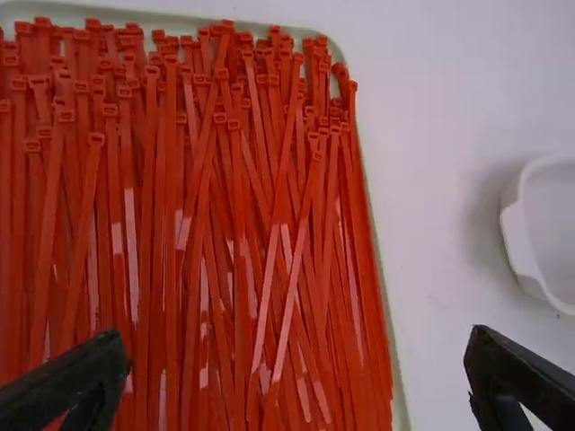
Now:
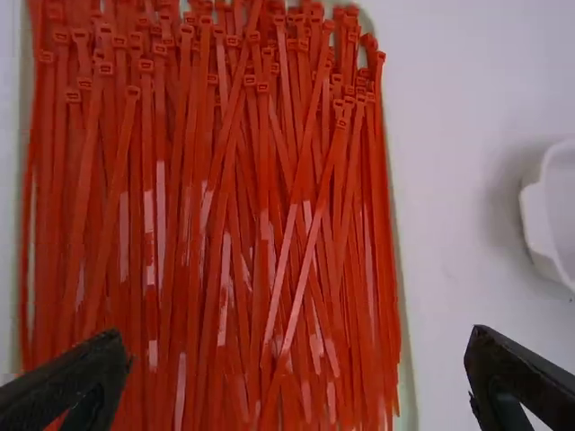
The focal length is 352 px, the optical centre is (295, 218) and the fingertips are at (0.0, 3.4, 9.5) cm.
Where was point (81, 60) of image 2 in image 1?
[39, 108]
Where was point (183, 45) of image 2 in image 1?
[149, 86]
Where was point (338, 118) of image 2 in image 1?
[313, 151]
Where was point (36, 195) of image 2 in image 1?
out of view
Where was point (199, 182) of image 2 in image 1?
[171, 223]
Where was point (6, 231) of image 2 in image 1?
out of view
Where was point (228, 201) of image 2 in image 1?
[204, 241]
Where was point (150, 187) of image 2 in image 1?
[119, 233]
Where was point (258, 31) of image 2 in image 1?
[226, 68]
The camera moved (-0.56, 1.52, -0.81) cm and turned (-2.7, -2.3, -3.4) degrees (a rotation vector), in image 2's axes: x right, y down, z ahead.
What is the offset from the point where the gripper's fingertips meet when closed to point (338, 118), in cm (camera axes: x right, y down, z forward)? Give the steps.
In image 1: (313, 151)
Lens distortion: small
Corrected for the turn = (313, 151) rotated by (2.7, 2.3, 3.4) degrees = (332, 135)
Shift in y = 135 - 118 = 17 px
Pixels from centre = 135 - 218 = -83 px
Depth = (focal length * move down - pixels from centre * move ahead) / shift = (352 * 1.52 - (-83) * (-0.81)) / 17 = (535.04 - 67.23) / 17 = 467.81 / 17 = 27.5 cm
Right of the camera = (x - centre x) * depth / focal length = (338 - 295) * 27.5 / 352 = 3.4 cm
Down from the camera = (y - centre y) * depth / focal length = (118 - 218) * 27.5 / 352 = -7.8 cm
Offset = (right, down, depth) - fingertips = (3.4, -7.8, 27.5) - (0.0, 3.4, 9.5) = (3.4, -11.2, 18.0) cm
Between the fingers? no
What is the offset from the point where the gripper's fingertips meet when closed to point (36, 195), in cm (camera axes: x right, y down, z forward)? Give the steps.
In image 1: out of view, so can't triangulate
Estimated depth ≈ 21.6 cm
Right of the camera ≈ -16.1 cm
Down from the camera ≈ -1.5 cm
Offset = (right, down, depth) - fingertips = (-16.1, -1.5, 21.6) - (0.0, 3.4, 9.5) = (-16.1, -4.9, 12.1) cm
Between the fingers? no
